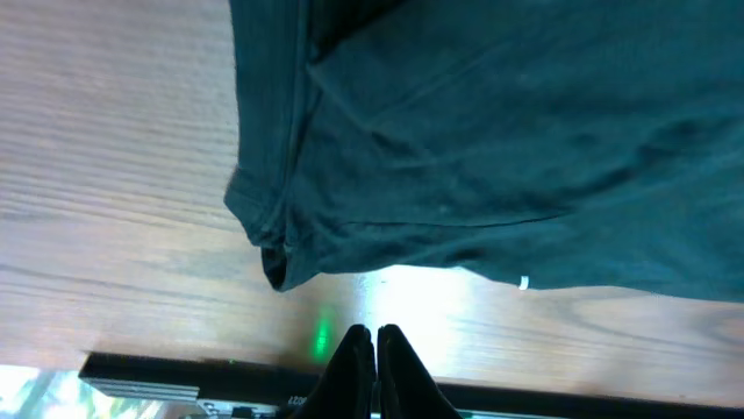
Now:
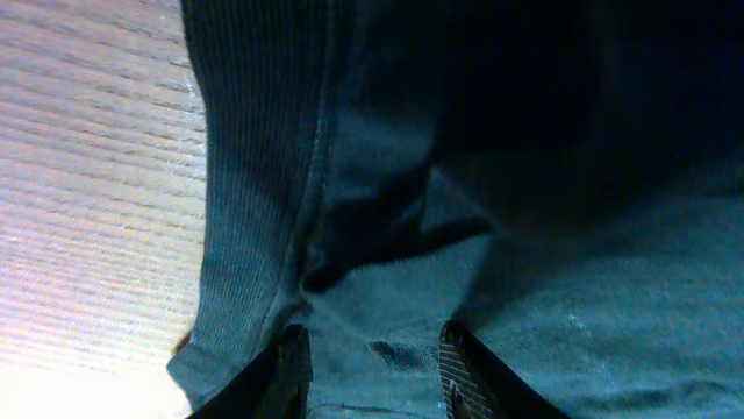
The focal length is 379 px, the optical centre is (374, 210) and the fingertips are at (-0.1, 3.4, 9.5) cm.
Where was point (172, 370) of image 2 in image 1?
[228, 199]
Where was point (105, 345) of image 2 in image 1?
[176, 189]
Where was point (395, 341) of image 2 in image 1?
[391, 133]
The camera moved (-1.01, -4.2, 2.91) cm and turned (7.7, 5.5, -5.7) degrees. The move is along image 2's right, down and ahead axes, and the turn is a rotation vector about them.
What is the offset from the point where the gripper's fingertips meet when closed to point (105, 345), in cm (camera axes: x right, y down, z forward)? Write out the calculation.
Match in image 1: (176, 189)
Lens distortion: small
Without the rotation = (176, 189) rotated by (-7.7, -5.5, 5.7) degrees = (128, 218)
Parallax in y = 218 - 345 = -127 px
Pixels from centre = 218 - 210 = 8 px
Depth = (focal length × move down - pixels from centre × move ahead) / parallax = (379 × (-4.2) - 8 × 2.91) / (-127) = (-1591.8 - 23.28) / (-127) = -1615.08 / (-127) = 12.7 cm
Right of the camera ≈ -9.2 cm
Down from the camera ≈ 4.6 cm
Offset = (right, down, depth) - fingertips = (-9.2, 4.6, 12.7) - (-0.1, 3.4, 9.5) = (-9.1, 1.2, 3.2) cm
Between the fingers? no
